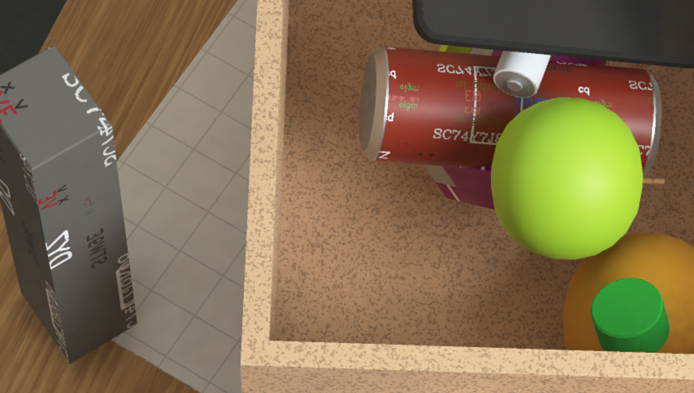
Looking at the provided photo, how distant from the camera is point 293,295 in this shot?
3.863 feet

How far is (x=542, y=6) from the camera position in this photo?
1109mm

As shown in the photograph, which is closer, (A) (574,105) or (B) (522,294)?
(A) (574,105)

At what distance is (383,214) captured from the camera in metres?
1.198

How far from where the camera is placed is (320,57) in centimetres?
123.6

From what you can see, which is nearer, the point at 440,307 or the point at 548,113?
the point at 548,113

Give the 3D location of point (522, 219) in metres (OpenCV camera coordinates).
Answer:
(0.076, 0.010, 1.071)

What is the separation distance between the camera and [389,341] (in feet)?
3.832

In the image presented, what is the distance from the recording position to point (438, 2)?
109.0cm

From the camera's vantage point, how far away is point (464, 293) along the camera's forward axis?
118.0cm

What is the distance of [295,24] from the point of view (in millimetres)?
1244

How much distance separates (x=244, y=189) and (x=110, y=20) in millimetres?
118

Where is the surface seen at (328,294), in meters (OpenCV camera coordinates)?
(-0.009, 0.047, 1.178)

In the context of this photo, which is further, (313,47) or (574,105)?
(313,47)

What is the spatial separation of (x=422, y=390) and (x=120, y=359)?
0.701 ft

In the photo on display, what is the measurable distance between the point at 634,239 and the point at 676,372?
0.144 metres

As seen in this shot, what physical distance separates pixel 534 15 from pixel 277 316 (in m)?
0.193
